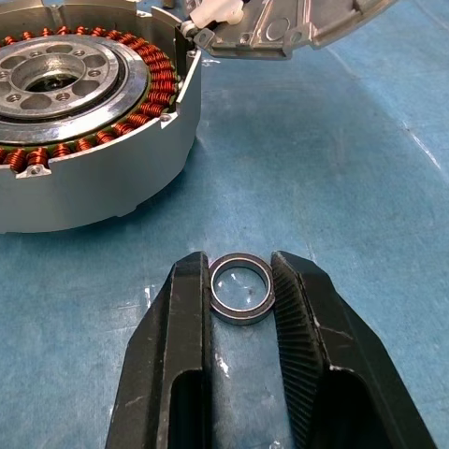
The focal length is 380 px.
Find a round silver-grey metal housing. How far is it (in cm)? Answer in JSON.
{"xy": [239, 317], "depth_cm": 9.6}
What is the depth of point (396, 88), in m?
0.167
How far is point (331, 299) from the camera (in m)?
0.074
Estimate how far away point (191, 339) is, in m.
0.066
